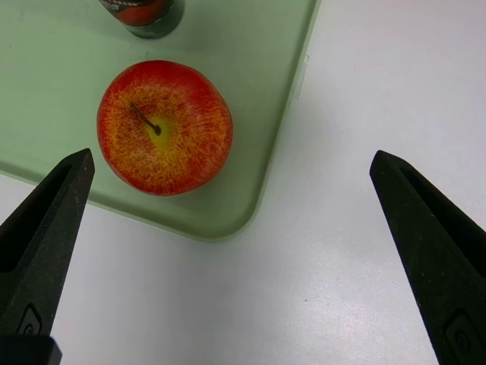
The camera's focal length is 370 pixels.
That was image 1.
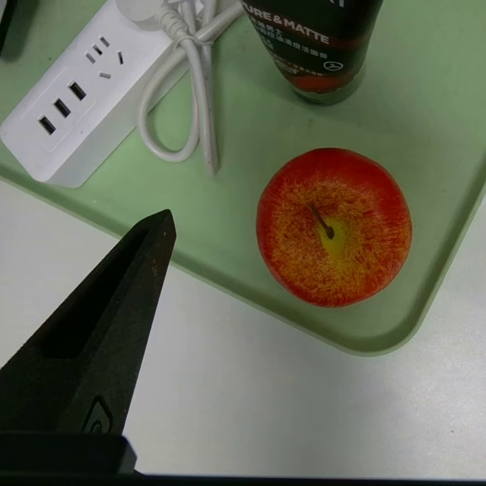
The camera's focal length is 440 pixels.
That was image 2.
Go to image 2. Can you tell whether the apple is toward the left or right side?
right
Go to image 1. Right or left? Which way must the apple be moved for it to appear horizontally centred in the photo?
right
